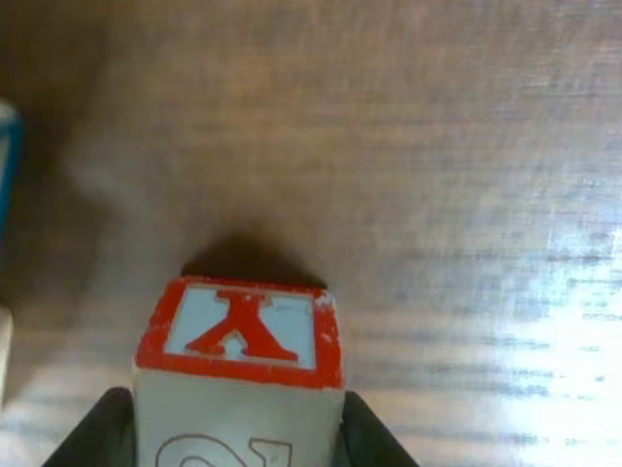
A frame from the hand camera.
The distance from the camera to the surface at (11, 63) is 9.1 centimeters.
The camera sees the surface at (594, 132) at a depth of 9.8 centimeters.
The distance from the camera to the surface at (428, 138) is 9.8 centimeters.
The surface at (171, 373) has a depth from the camera of 8.1 centimeters.
Looking through the camera, the surface at (610, 246) is about 10.6 centimeters away.
The estimated depth of the surface at (450, 56) from the camera is 9.3 centimeters.
Looking through the camera, the surface at (261, 391) is about 8.2 centimeters away.
